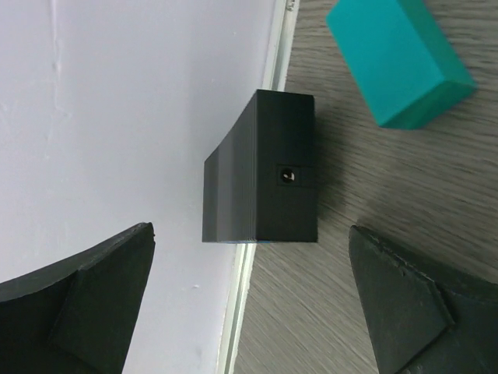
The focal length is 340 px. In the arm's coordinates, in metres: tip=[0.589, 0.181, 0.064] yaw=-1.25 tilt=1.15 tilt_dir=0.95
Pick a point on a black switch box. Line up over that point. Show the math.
Black switch box: pixel (261, 186)
Where the gripper would land: (251, 229)
Error right in the image ≈ 0.009 m
Error up in the image ≈ 0.019 m
Image right, in the arm's axes = (cos(yaw), sin(yaw)) = (cos(-1.25), sin(-1.25)) = (0.315, -0.949)
Image up, in the arm's axes = (-sin(yaw), cos(yaw)) = (0.949, 0.315)
Move = error right × image right + error up × image up = 0.009 × (0.315, -0.949) + 0.019 × (0.949, 0.315) = (0.021, -0.003) m
New position = tip + move = (0.589, 0.181) + (0.021, -0.003) = (0.610, 0.178) m
Length of the move = √(0.021² + (-0.003)²) = 0.021 m
Lined up to begin with (within 0.02 m)? 0.021 ≥ 0.02, so no
